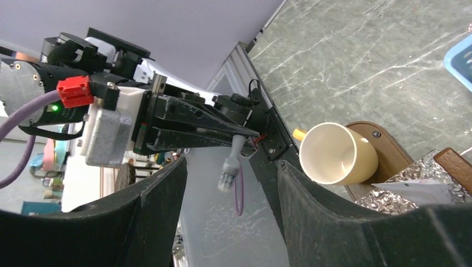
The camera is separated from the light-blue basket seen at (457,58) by 269 millimetres.
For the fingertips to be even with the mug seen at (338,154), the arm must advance 137 millimetres.
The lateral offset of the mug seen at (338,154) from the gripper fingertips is 160 millimetres to the right.
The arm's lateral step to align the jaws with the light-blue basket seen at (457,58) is 250 millimetres to the right.
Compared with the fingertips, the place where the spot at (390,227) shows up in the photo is lower.
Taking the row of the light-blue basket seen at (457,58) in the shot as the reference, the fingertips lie below it.
